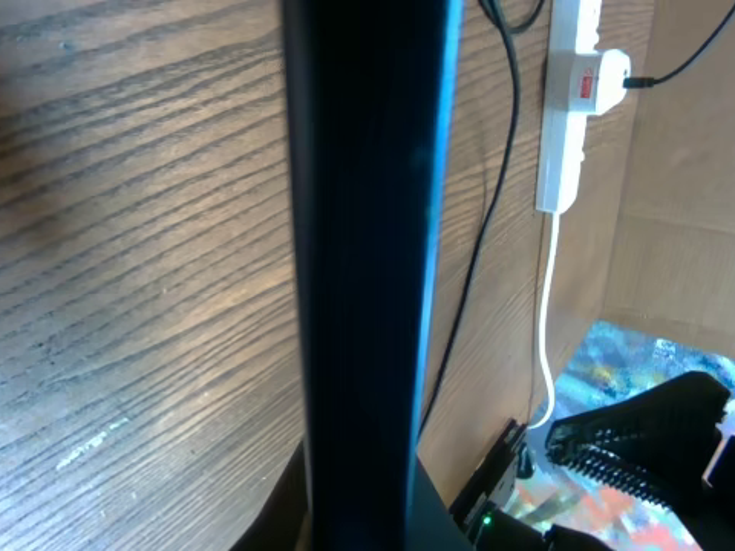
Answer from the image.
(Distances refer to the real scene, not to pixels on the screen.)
A straight line from pixel (9, 518) to pixel (608, 299) would be 94.2 centimeters long.
Pixel (196, 228) sits 19.6 centimeters from the camera.
Between pixel (138, 464) and pixel (78, 26), the object deeper in the scene is pixel (138, 464).
From the viewpoint of this photo, pixel (9, 518) is 16.6 centimeters away.
In this image, the depth of pixel (608, 299) is roughly 91.8 centimeters.
